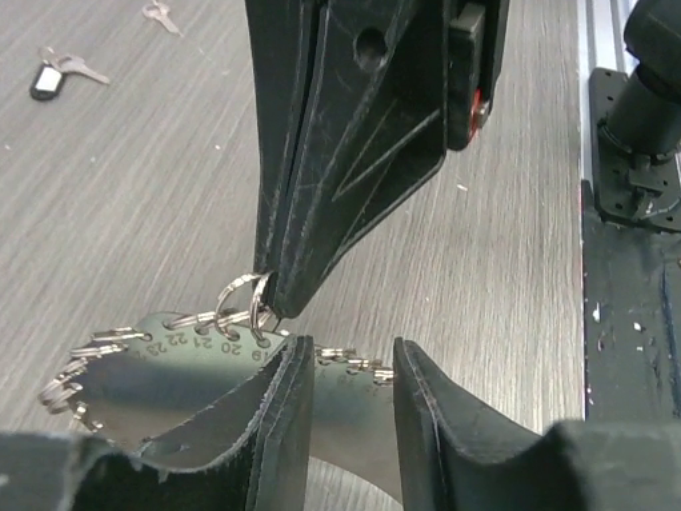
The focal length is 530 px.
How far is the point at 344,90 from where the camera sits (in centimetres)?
13.3

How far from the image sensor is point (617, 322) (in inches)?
13.64

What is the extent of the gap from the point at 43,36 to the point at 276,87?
0.443m

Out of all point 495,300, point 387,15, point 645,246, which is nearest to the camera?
point 387,15

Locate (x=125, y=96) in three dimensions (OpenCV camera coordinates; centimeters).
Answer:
(-17.6, -13.0, 44.3)

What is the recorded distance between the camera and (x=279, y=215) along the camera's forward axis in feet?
0.503

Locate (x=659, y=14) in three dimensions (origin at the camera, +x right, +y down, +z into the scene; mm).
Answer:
(219, -166, 356)

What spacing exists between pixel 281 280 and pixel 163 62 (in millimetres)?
389

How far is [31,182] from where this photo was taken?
38.1 centimetres

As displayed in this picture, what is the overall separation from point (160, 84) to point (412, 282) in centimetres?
27.7

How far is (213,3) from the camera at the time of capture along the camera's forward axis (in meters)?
0.537

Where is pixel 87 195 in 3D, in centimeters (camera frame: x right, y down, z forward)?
(-17.8, -4.2, 37.7)

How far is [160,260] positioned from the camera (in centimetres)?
34.9

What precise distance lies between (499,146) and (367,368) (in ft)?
1.077

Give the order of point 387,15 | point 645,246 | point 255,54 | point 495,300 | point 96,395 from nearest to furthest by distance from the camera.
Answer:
point 387,15, point 255,54, point 96,395, point 495,300, point 645,246

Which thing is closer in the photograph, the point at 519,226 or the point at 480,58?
the point at 480,58

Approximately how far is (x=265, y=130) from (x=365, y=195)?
37 millimetres

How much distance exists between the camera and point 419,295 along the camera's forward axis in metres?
0.347

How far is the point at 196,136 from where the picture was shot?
1.380 feet

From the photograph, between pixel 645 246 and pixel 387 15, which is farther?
pixel 645 246

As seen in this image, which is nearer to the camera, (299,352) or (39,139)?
(299,352)

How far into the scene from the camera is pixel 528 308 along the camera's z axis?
348 millimetres

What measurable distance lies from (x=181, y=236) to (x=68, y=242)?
0.072 meters
